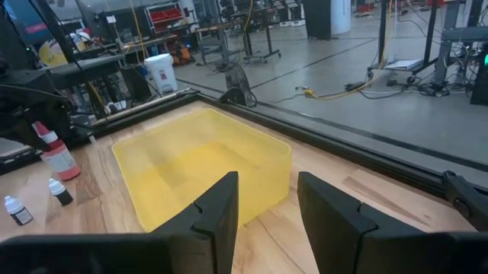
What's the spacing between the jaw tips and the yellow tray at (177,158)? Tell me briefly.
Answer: Close to 15.2 inches.
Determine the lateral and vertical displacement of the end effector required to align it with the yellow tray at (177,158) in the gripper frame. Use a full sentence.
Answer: The gripper should go 5.5 inches to the left and 5.7 inches down.
